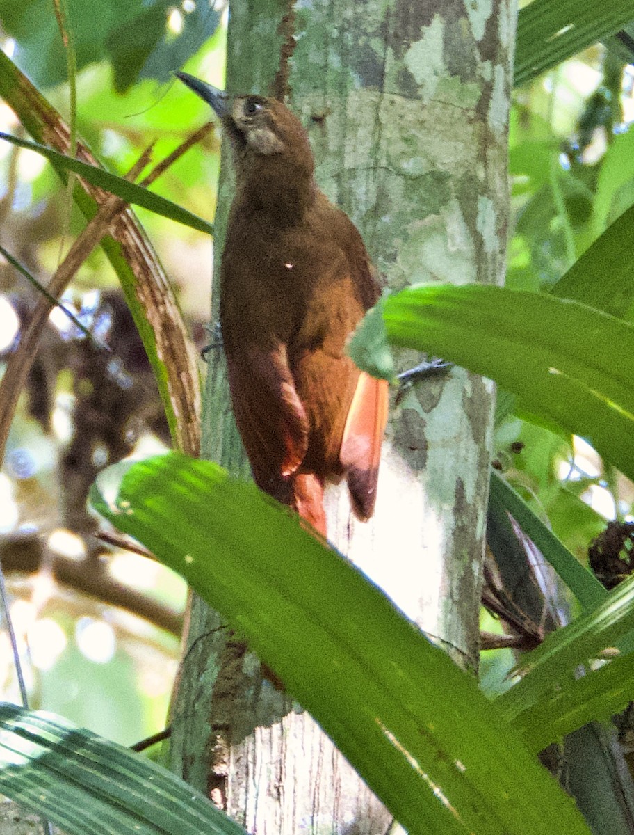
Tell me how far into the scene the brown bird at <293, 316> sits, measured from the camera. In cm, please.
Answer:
The distance between the lens and the brown bird at <293, 316> is 65.3 centimetres.
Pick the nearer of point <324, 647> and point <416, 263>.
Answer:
Out of point <324, 647> and point <416, 263>, closest to the camera is point <324, 647>.
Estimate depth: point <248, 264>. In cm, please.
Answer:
The camera sees point <248, 264> at a depth of 66.6 centimetres.
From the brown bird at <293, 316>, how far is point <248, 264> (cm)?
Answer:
The segment joining the brown bird at <293, 316> and point <248, 264> has a length of 3.4 centimetres.
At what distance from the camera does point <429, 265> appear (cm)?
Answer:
The camera sees point <429, 265> at a depth of 67.0 centimetres.
